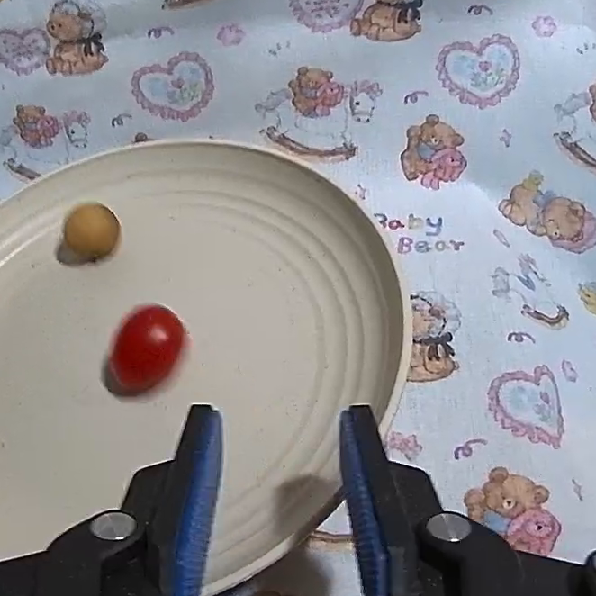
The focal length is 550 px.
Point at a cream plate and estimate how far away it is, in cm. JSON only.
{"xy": [283, 283], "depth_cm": 20.2}
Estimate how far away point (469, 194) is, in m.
0.238
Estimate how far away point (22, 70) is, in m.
0.215
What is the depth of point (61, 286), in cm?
21.7
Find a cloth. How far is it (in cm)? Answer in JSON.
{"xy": [593, 79], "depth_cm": 19.6}
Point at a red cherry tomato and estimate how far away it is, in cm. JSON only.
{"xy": [148, 344], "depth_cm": 16.9}
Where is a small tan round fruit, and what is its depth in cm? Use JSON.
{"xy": [93, 230], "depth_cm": 21.4}
